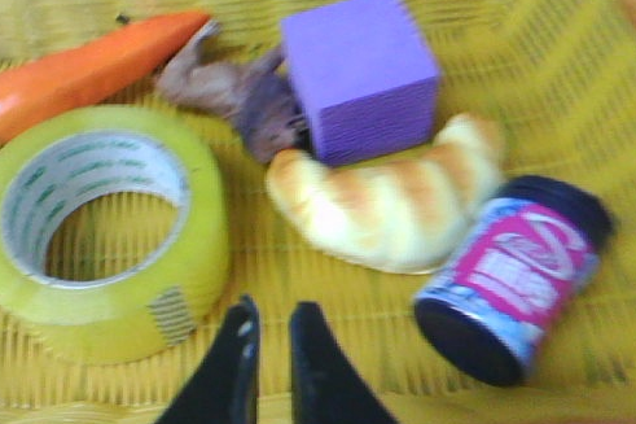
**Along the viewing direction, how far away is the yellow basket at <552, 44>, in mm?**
It's 345 mm away.

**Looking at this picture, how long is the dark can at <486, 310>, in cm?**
Roughly 8.6 cm at its longest.

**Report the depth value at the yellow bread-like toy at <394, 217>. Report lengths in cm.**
Estimated at 27.4 cm.

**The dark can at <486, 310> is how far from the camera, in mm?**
Roughly 232 mm from the viewpoint.

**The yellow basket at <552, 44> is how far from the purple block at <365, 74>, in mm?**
roughly 121 mm

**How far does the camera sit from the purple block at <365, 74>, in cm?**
I'd say 29.6 cm.

